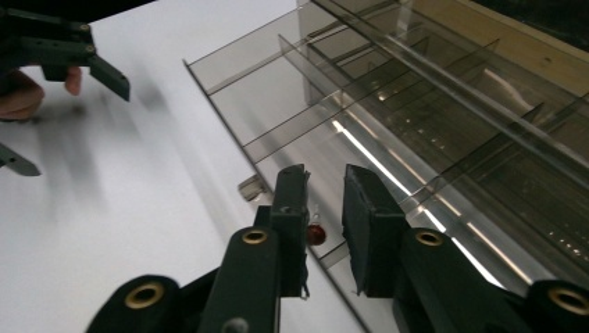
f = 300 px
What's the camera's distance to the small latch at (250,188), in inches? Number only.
5.7
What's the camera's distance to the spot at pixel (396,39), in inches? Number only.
6.3
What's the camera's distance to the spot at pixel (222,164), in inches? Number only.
10.1
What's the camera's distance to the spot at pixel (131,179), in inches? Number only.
10.2
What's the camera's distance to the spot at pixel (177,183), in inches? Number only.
9.9
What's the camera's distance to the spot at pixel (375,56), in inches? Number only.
6.7
